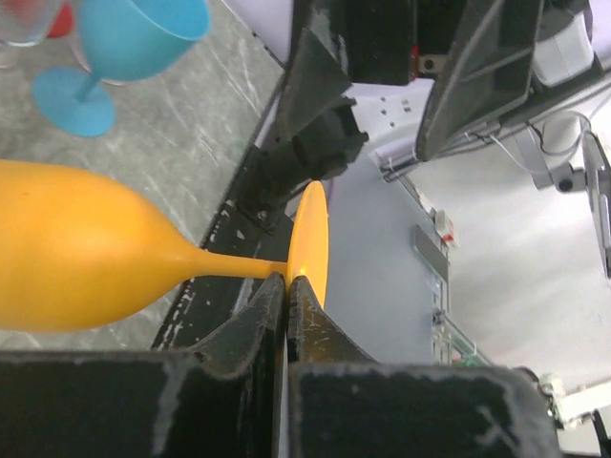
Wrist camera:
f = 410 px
<question>How far back from the lens is the surface at (335, 243)?
[A] 65.1 inches [B] 104.1 inches [C] 25.5 inches [D] 40.7 inches</question>
<answer>[C]</answer>
<question>what is distance between the surface at (409, 225) and the surface at (250, 403)
[A] 17.3 inches [B] 33.8 inches [C] 8.9 inches</question>
<answer>[B]</answer>
<question>the camera and the surface at (446, 283) more than 52 inches apart?
[A] Yes [B] No</question>
<answer>[B]</answer>
<question>I'm trying to figure out if the surface at (206, 241) or the surface at (250, 403) is closer to the camera. Which?
[A] the surface at (250, 403) [B] the surface at (206, 241)</question>
<answer>[A]</answer>
